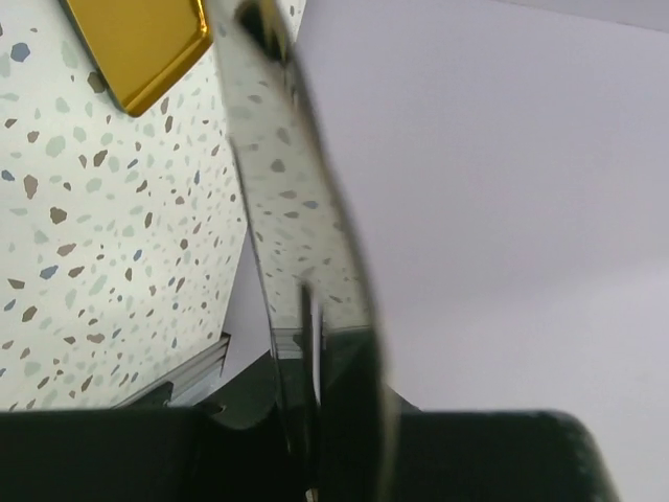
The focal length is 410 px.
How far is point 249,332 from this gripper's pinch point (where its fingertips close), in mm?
745

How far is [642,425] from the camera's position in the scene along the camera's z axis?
0.686m

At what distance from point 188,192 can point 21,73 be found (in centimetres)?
26.6

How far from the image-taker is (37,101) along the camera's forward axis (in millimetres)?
325

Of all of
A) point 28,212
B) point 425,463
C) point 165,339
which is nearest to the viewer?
point 425,463

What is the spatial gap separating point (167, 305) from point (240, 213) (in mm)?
219

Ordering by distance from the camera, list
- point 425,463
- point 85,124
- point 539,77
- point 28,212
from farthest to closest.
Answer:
point 539,77 → point 85,124 → point 28,212 → point 425,463

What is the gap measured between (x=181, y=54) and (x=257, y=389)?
487 millimetres

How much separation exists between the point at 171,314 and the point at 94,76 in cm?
36.5

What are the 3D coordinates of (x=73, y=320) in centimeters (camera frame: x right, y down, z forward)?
(-28.9, 7.2, 43.6)

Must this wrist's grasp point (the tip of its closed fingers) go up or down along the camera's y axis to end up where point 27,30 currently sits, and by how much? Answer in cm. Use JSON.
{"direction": "up", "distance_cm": 19.2}

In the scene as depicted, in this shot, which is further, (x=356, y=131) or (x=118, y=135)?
(x=356, y=131)

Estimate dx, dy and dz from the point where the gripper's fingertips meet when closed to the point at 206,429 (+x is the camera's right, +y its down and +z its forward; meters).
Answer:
(-0.003, -0.009, -0.113)

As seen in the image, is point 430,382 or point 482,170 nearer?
point 482,170

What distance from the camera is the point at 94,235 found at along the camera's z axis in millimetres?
428

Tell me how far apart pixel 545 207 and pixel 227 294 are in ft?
1.976

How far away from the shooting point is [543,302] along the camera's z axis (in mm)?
706

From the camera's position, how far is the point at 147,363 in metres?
0.603

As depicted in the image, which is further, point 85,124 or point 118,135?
point 118,135

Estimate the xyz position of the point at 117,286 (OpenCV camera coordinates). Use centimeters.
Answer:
(-26.9, 3.8, 48.7)

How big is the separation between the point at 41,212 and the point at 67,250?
0.052 metres

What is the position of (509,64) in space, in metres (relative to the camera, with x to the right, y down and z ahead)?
(0.284, -0.321, 0.682)

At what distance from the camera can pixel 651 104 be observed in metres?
0.634

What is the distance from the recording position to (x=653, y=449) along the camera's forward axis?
68.5cm

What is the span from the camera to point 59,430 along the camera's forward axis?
0.032 metres

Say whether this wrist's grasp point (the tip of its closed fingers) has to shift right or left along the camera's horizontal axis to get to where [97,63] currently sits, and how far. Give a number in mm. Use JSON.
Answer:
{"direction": "left", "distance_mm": 203}

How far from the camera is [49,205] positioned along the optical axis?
1.197 feet
